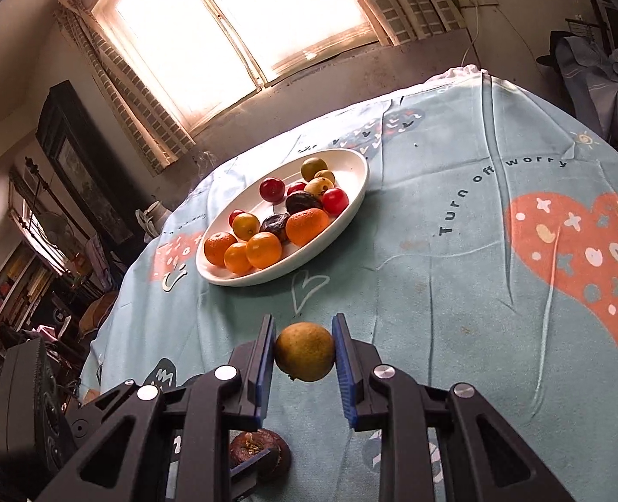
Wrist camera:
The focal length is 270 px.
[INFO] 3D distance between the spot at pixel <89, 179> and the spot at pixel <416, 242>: 75 in
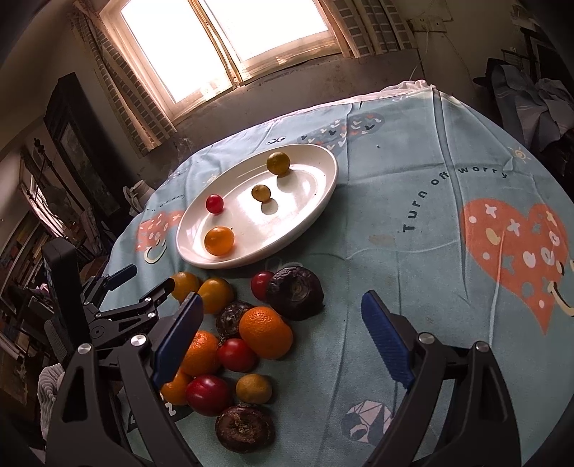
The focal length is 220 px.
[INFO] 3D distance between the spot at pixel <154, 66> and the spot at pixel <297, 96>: 38 in
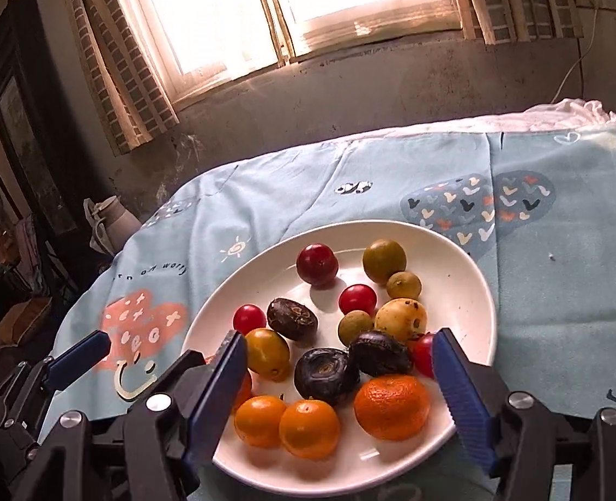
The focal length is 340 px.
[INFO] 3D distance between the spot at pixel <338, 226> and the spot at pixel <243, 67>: 35 in
